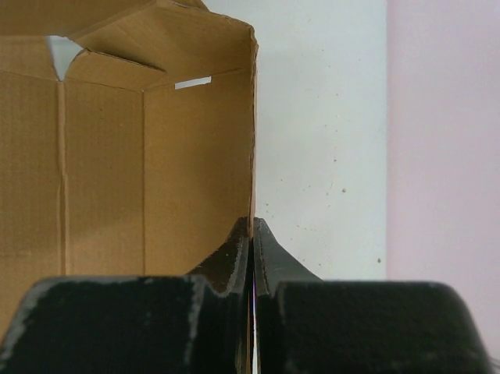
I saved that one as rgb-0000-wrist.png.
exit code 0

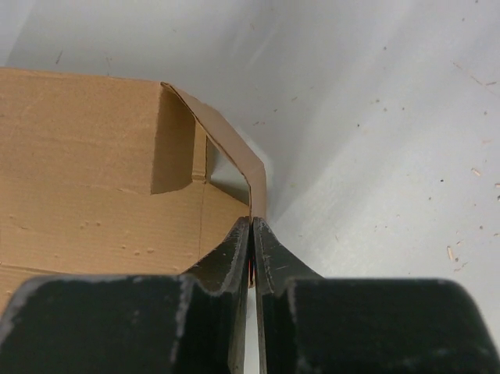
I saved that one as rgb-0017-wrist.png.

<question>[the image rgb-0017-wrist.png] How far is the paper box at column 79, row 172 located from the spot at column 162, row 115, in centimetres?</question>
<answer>About 4.5 cm.</answer>
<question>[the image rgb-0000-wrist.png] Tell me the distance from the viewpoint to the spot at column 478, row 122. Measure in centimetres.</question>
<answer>About 47.7 cm.</answer>
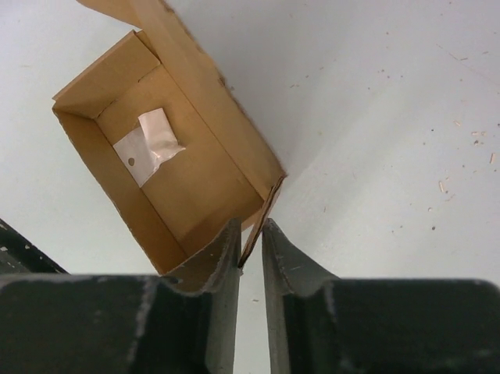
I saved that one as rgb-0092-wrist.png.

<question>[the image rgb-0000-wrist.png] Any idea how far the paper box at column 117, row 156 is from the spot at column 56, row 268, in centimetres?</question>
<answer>About 8.5 cm.</answer>
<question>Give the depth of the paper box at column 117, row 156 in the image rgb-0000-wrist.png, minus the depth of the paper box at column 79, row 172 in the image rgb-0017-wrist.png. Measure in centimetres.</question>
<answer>9.1 cm.</answer>
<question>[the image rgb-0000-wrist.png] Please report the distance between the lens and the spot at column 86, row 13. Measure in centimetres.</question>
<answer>About 15.9 cm.</answer>
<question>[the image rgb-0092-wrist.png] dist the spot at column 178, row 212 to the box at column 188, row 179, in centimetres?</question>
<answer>About 3.4 cm.</answer>
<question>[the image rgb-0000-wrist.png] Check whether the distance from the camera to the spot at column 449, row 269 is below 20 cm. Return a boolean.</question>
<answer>False</answer>
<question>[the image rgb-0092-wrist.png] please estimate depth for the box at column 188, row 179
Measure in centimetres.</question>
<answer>About 29.3 cm.</answer>
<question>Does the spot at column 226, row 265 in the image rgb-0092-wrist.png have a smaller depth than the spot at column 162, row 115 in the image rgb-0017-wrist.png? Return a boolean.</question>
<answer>True</answer>
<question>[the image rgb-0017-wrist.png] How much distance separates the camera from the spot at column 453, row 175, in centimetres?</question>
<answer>About 20.9 cm.</answer>
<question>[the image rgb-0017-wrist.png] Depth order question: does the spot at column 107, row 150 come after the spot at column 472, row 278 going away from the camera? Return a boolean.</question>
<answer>False</answer>
